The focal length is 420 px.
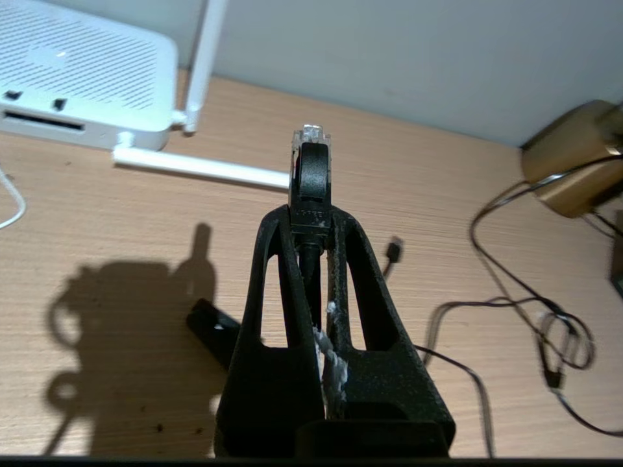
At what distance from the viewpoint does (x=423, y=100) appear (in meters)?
0.538

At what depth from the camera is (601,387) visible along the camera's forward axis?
47.3cm

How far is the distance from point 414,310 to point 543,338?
15.7 centimetres

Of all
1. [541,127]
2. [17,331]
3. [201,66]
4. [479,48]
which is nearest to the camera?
[17,331]

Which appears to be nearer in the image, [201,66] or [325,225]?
[325,225]

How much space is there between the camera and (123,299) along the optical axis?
1.020 ft

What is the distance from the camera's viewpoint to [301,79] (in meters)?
0.477

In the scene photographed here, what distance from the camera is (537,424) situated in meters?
0.416

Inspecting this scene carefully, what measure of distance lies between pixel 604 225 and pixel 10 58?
29.18 inches

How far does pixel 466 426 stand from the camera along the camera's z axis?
0.383 metres

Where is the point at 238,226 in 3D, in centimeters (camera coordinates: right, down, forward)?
(-6.8, -0.6, 38.8)

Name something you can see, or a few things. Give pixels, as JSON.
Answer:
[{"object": "ethernet cable", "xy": [311, 178]}, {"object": "clear connector", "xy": [311, 135]}]

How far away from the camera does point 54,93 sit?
33.2 centimetres

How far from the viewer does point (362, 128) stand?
536 mm

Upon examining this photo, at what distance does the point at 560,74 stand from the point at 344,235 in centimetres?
54.4

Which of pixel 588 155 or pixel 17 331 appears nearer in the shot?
pixel 17 331

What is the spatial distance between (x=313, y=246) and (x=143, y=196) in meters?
0.293

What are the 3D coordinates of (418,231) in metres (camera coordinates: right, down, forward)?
(0.117, -0.002, 0.485)
